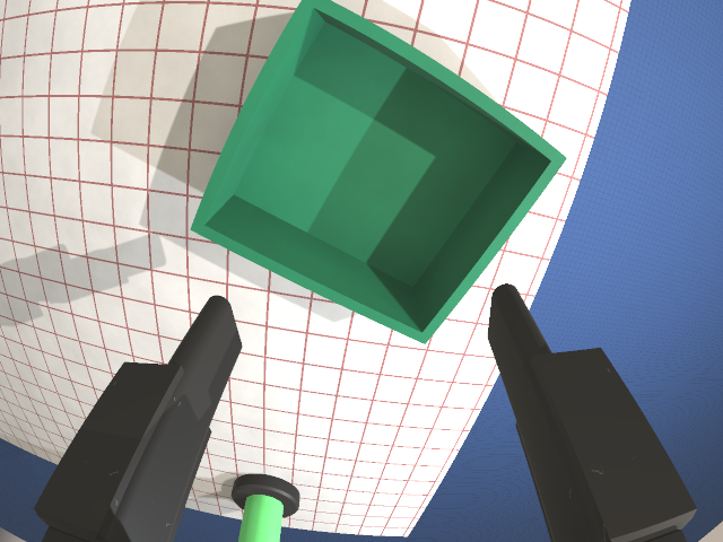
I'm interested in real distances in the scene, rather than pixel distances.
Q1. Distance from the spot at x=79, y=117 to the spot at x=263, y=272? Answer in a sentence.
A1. It comes to 0.202 meters.

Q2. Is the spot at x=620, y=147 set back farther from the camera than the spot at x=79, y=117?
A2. yes

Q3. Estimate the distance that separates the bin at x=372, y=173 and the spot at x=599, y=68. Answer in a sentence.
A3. My estimate is 0.187 meters.

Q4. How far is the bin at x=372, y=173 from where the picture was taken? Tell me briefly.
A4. Close to 0.270 meters.

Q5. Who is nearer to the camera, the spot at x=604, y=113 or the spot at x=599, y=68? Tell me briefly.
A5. the spot at x=599, y=68

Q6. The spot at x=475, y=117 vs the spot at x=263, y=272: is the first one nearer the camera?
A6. yes

